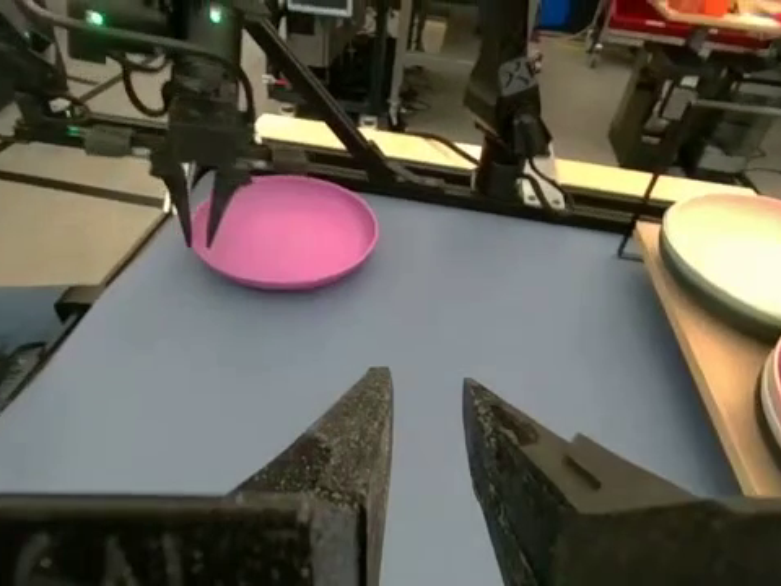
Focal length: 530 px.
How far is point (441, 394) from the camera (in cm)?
42.9
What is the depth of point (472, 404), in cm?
9.4
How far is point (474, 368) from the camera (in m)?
0.453
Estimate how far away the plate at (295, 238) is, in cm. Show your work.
Real size ~ 18.8 cm
Edge pixels: (192, 232), (378, 232)
Size in the image = 378 - 192 = 186 px
Distance = focal length * real size / size in the image = 530 * 18.8 / 186 = 53.6 cm
